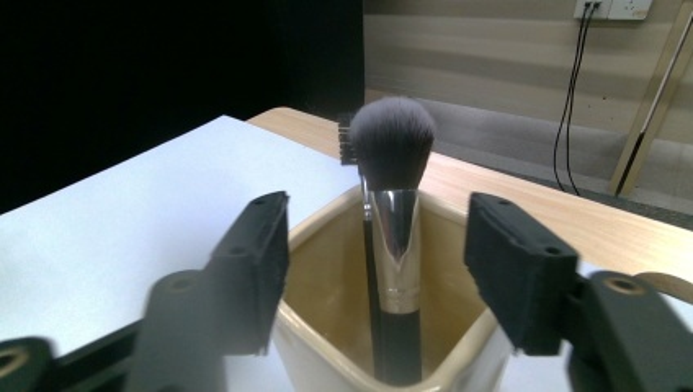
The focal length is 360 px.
From one end to the other, the silver ferrule at pixel x=393, y=203 is roughly 1.9 inches.
The scene depth at the thin brush at pixel x=347, y=157 is 6.1 inches.
The width of the silver ferrule at pixel x=393, y=203 is 0.7 inches.
The range from the camera to the silver ferrule at pixel x=393, y=203 is 5.5 inches.
